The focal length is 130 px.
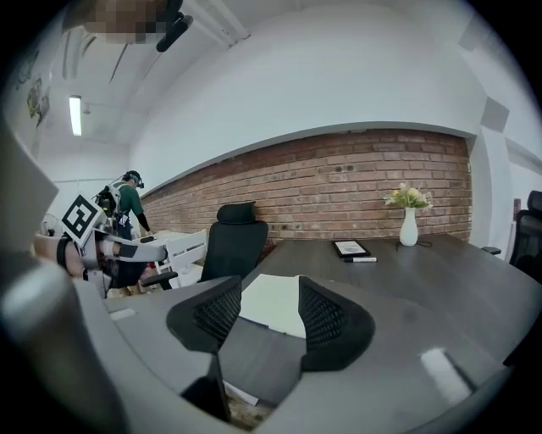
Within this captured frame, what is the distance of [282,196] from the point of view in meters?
0.874

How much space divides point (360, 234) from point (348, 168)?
41.5 cm

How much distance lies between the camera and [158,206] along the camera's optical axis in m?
1.737

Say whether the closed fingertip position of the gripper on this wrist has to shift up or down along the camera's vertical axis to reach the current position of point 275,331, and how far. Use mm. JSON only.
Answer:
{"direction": "down", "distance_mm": 209}

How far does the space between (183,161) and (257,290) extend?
1.352 meters

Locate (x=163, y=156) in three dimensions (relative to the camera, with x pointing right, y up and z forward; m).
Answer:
(-1.368, 0.747, 1.271)

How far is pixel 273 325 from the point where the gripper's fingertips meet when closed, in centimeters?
24.6

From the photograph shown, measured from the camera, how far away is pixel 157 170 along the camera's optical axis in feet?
4.592

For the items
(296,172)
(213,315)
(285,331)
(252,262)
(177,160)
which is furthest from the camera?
(177,160)

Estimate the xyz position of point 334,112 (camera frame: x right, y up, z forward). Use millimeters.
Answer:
(352, 557, 540)

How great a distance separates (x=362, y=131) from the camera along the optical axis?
60.3 centimetres

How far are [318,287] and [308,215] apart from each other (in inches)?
30.37

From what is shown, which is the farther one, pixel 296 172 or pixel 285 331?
pixel 296 172

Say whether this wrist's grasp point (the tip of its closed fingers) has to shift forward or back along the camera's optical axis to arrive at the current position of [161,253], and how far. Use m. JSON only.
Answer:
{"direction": "forward", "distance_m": 0.059}

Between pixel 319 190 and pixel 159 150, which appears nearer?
pixel 319 190

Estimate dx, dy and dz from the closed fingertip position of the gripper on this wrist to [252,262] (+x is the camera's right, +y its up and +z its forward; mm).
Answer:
(-95, -227, 607)

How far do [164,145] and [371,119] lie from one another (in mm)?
2087

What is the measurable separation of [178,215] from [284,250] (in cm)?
151.1

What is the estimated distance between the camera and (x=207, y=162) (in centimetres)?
98.7

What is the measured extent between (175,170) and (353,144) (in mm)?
1637

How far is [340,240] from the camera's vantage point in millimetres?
717

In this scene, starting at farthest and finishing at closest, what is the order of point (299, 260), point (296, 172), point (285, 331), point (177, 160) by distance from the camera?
point (177, 160) → point (296, 172) → point (299, 260) → point (285, 331)

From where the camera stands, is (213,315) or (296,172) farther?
(296,172)

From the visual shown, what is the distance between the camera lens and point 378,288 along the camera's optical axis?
28.5 cm

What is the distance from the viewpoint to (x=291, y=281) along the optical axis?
1.334 ft

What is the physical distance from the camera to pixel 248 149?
85.0cm

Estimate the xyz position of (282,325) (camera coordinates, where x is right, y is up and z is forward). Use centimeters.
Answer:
(2.8, -25.6, 24.0)
